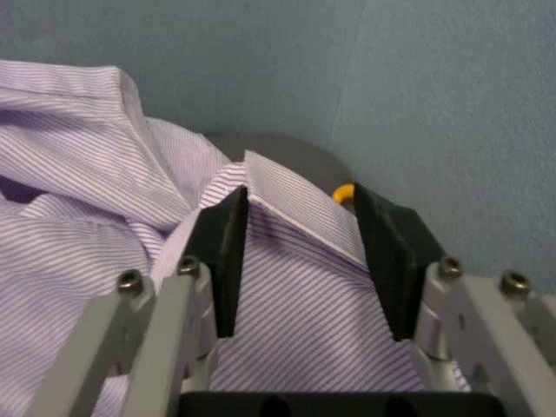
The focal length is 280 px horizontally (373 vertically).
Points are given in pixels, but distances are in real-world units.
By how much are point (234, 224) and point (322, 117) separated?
323mm

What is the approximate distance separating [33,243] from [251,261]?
10.7 centimetres

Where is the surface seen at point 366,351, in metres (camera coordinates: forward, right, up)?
(0.130, 0.042, -0.049)

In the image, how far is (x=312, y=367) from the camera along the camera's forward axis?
0.428 ft

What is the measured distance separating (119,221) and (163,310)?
11.8 cm

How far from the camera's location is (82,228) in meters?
0.153

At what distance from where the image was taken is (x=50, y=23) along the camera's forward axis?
0.882 ft

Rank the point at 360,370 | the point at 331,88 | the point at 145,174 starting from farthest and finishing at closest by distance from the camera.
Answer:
the point at 331,88
the point at 145,174
the point at 360,370

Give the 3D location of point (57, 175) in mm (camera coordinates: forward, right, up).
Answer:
(165, -128, 16)

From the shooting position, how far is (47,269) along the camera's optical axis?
13.6 centimetres

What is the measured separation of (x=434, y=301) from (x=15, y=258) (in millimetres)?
180

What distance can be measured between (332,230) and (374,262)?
0.025 meters

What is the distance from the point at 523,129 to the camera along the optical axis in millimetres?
201

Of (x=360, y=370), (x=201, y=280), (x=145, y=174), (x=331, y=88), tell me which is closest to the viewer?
(x=201, y=280)

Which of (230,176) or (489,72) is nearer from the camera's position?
(230,176)

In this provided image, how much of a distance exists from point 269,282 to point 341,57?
0.303m

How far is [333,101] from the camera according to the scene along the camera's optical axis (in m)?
0.395

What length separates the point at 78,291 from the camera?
0.138 m

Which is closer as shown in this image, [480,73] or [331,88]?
[480,73]

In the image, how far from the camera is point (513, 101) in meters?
0.203

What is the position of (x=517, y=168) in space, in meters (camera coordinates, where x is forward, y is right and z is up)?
(0.205, 0.178, 0.023)

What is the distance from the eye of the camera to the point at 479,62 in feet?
0.729
